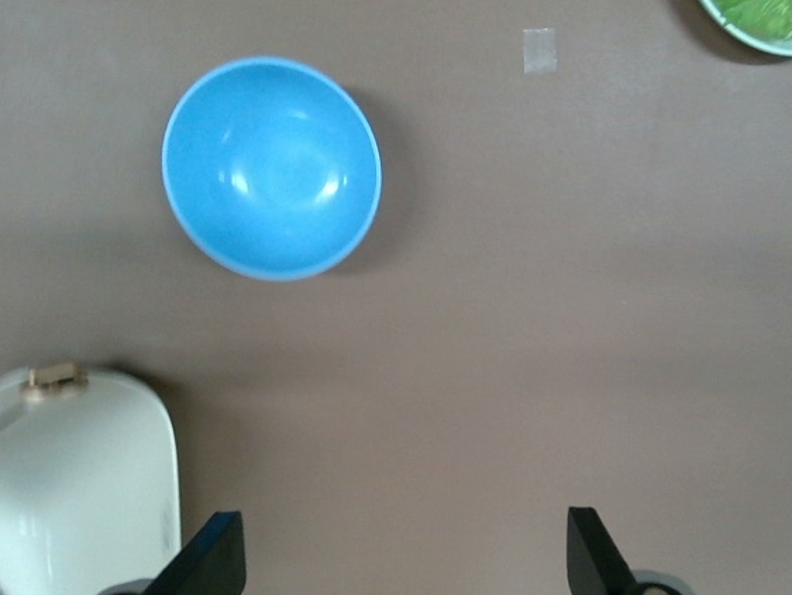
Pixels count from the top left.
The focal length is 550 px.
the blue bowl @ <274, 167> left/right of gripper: left
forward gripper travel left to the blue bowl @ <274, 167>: 234mm
